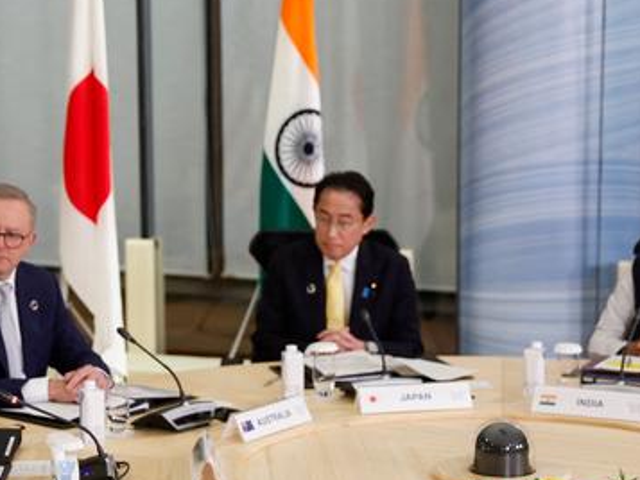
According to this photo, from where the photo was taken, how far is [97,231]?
5.84 metres

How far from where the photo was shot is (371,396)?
3641 millimetres

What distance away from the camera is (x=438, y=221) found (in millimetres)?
6682

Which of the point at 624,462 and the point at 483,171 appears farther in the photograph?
the point at 483,171

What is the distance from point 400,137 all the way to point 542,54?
99cm

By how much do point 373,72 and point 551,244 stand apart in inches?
51.7

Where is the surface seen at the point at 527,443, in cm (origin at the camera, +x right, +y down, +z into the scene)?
(49, 48, 313)

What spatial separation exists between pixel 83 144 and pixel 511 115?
6.35 ft

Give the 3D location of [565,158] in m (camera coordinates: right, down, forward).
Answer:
(1.09, -0.36, 5.93)

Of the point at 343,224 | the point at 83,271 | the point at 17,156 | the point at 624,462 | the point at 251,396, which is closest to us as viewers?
the point at 624,462

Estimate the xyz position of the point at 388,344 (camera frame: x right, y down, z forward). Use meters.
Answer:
(0.23, 0.36, 4.50)

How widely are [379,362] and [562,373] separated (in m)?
0.57

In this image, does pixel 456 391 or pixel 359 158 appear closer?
pixel 456 391

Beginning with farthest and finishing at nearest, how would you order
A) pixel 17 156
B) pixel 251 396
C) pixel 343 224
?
1. pixel 17 156
2. pixel 343 224
3. pixel 251 396

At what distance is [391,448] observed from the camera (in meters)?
3.35

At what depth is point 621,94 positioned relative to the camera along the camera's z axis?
585 centimetres

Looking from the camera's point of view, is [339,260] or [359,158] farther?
[359,158]

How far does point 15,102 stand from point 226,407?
12.2 ft

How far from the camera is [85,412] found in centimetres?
317

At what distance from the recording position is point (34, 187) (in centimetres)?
701

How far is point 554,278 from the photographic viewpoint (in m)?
6.07

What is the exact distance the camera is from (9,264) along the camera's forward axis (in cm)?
390

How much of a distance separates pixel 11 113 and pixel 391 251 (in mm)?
2890
